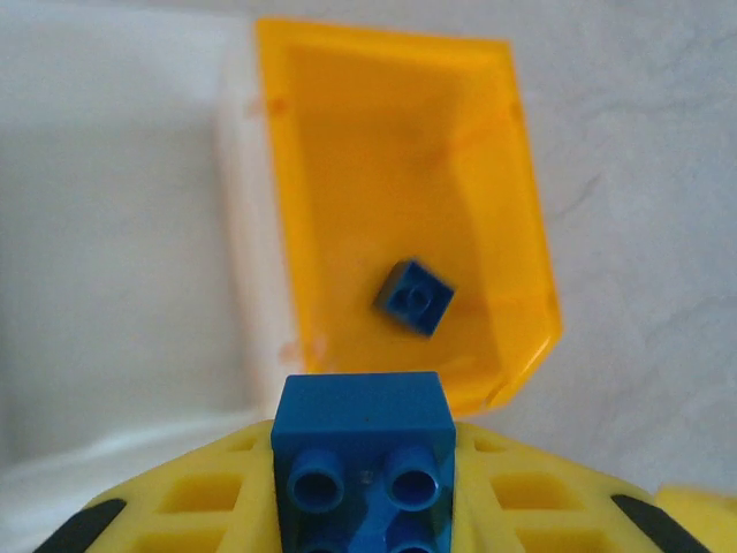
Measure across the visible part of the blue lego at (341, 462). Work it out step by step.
Real size ≈ 3.0 cm
Opposite edges: (274, 462), (454, 462)
Apparent size = 454 − 274 = 180 px
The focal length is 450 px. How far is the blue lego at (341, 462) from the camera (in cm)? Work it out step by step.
Depth = focal length × real size ÷ apparent size = 450 × 3.0 ÷ 180 = 7.5 cm
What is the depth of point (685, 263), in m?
0.36
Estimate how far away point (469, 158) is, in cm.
23.5
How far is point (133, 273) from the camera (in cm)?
21.2
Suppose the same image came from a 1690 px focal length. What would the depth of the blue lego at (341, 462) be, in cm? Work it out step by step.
Depth = focal length × real size ÷ apparent size = 1690 × 3.0 ÷ 180 = 28.2 cm
